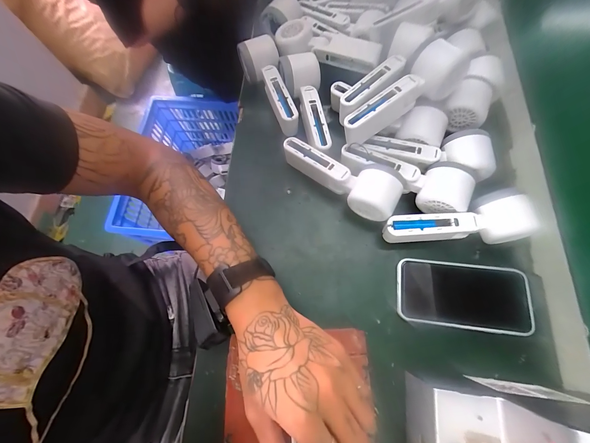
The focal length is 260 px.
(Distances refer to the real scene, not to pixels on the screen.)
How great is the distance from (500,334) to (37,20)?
191.7cm

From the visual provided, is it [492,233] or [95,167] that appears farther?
[492,233]

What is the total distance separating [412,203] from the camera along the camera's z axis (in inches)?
14.68

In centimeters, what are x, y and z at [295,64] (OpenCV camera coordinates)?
(0.0, -23.6, 39.9)

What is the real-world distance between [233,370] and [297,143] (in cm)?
28.5

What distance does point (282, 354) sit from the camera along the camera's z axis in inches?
8.74

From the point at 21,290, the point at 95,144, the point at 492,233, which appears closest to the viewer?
the point at 21,290

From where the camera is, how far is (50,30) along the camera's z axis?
1194 mm

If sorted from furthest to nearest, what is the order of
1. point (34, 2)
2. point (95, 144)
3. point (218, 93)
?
point (34, 2) > point (218, 93) > point (95, 144)

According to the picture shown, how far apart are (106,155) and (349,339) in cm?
31.6

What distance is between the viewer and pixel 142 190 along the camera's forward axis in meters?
0.301

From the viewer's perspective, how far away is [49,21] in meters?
1.177

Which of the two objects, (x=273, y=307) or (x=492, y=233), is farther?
(x=492, y=233)

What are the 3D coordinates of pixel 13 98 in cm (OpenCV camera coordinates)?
(-23.6, -10.3, 22.2)

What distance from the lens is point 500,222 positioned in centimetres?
30.8

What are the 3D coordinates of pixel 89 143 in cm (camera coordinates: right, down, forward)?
(-20.1, -7.6, 25.9)

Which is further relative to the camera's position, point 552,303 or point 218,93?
point 218,93

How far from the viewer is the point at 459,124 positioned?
0.368 m

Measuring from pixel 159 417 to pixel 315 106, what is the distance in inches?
20.01

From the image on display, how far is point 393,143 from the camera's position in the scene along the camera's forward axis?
35.6 centimetres

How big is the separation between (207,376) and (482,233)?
0.369 m

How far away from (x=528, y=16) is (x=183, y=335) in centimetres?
140.6

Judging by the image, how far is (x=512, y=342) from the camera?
0.306 metres
